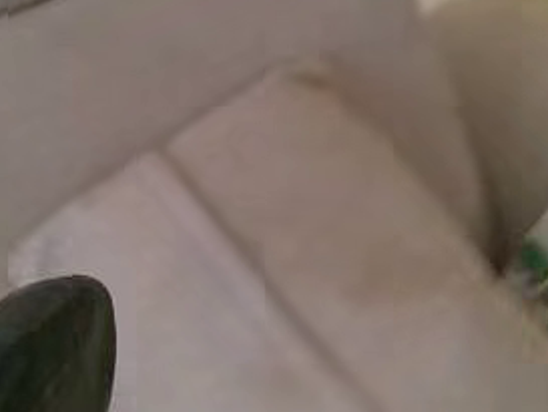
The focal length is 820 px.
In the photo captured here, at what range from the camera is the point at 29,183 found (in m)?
0.61

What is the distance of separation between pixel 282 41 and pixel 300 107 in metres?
0.05

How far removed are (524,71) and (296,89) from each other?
0.931 feet

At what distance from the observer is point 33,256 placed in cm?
62.1

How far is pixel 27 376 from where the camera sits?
0.07 meters

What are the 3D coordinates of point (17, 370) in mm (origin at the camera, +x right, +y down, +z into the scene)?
(-24, 15, 74)

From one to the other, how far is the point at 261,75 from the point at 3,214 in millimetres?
225

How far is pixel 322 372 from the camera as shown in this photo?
51.1 centimetres

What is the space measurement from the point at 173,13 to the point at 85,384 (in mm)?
560

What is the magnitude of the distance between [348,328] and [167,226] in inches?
6.79

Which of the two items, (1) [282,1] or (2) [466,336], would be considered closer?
(2) [466,336]

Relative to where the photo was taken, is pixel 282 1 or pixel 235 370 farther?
pixel 282 1

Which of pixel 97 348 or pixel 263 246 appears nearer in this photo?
pixel 97 348

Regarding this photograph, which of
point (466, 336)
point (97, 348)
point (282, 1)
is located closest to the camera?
point (97, 348)

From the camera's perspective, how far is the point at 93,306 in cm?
9.6

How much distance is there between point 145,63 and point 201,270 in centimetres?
16.7

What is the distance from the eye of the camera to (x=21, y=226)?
24.28 inches

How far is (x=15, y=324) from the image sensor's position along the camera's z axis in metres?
0.08

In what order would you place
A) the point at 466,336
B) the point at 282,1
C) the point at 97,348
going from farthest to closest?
1. the point at 282,1
2. the point at 466,336
3. the point at 97,348

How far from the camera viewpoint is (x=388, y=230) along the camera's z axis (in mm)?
586

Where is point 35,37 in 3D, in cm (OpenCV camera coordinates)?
(-17.6, -12.4, 59.9)

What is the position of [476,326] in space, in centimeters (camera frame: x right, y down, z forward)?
(13.1, 7.9, 52.7)

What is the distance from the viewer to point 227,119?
0.64 meters
